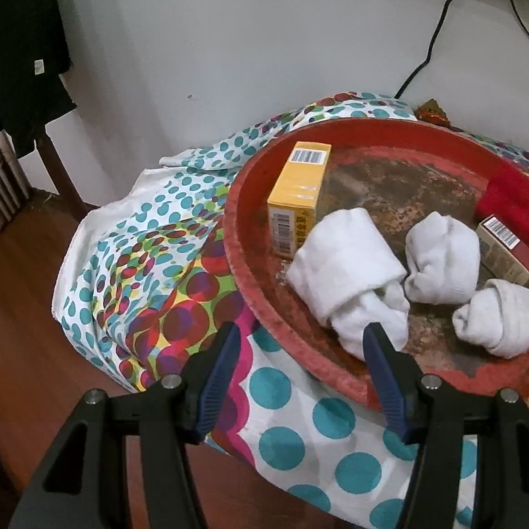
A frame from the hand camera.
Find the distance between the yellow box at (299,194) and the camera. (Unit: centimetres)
roughly 17.2 cm
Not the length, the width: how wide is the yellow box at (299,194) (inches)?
roughly 1.2 in
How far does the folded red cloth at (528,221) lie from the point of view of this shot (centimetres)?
roughly 18.6 cm
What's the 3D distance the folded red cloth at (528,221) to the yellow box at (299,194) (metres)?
roughly 0.205 m
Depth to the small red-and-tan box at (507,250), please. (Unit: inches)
roughly 6.7 in
